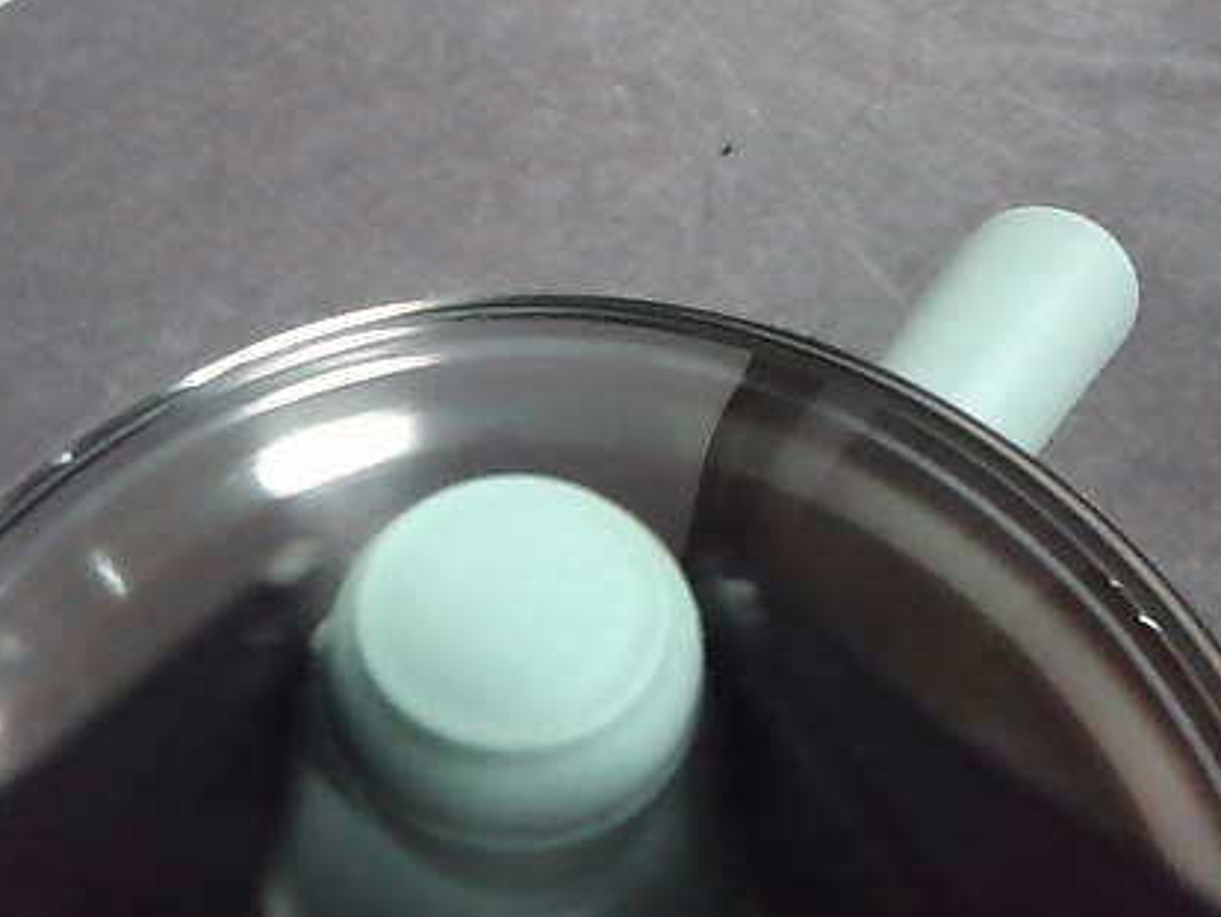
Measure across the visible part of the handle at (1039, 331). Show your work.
Actual size ~ 3.1 cm
Edges: (948, 262), (1099, 376)
Size in the image = sqrt((1099 - 948)**2 + (376 - 262)**2) = 189 px
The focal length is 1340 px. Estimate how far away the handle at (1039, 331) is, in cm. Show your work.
Distance = focal length * actual size / size in the image = 1340 * 3.1 / 189 = 22.0 cm
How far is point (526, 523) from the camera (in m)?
0.112
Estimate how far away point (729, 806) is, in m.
0.112
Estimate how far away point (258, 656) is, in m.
0.101
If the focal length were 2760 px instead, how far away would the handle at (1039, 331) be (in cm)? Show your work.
Distance = focal length * actual size / size in the image = 2760 * 3.1 / 189 = 45.3 cm
